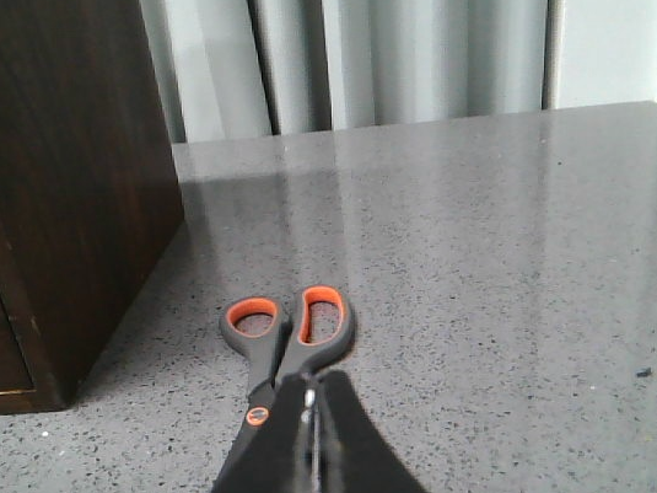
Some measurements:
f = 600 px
camera to the point at (469, 224) distance pls
In centimetres, please.
47.3 centimeters
camera to the point at (17, 260) distance pls
In centimetres, please.
27.6 centimeters
camera to the point at (237, 172) distance pls
In centimetres, please.
65.0 centimeters
camera to the point at (133, 110) distance pls
In centimetres, please.
42.4 centimeters
camera to the point at (405, 38) distance pls
In centimetres, please.
71.4 centimeters
camera to the point at (307, 469) distance pls
In centimetres, please.
8.2 centimeters
